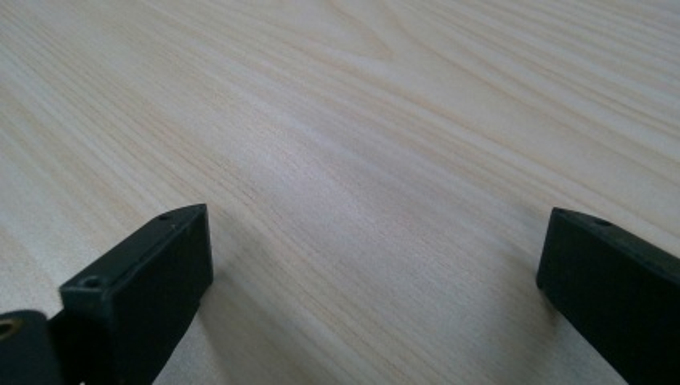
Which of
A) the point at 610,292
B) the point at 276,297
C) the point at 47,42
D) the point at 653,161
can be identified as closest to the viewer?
the point at 610,292

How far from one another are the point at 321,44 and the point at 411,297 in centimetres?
10.4

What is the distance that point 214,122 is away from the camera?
0.12 metres

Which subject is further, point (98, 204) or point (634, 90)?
point (634, 90)

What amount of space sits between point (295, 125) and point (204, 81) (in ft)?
0.14

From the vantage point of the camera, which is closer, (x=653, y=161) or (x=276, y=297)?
(x=276, y=297)

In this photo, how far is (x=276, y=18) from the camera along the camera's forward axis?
0.492 ft

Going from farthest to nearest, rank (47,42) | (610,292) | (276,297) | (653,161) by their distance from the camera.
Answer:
(47,42) → (653,161) → (276,297) → (610,292)

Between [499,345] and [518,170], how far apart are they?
0.06 meters

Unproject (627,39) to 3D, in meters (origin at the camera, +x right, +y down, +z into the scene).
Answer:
(0.120, -0.064, 0.144)

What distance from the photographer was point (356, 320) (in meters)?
0.09

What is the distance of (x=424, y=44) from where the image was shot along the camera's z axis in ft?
0.47

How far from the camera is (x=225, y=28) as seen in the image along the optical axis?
0.15 metres

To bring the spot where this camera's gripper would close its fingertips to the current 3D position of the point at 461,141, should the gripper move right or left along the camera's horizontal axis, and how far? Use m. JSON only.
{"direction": "right", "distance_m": 0.033}

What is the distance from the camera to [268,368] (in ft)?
0.29

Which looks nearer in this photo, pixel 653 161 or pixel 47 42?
pixel 653 161

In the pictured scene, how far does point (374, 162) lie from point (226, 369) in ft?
0.24

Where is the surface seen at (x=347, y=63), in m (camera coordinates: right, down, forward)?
(0.003, -0.051, 0.137)

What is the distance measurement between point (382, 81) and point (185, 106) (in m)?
0.07

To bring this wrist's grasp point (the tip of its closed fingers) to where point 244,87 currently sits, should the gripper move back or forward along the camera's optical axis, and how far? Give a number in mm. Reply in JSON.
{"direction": "forward", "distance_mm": 19}

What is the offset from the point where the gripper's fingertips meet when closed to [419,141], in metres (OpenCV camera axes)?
(0.019, -0.024, 0.007)

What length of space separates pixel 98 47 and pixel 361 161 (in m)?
0.12

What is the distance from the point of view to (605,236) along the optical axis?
6.6 cm

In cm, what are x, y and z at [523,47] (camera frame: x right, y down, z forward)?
(7.5, -5.9, 14.2)

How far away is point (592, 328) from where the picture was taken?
7.0cm

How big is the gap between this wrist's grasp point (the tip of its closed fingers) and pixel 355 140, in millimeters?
26

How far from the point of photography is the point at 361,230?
0.344ft
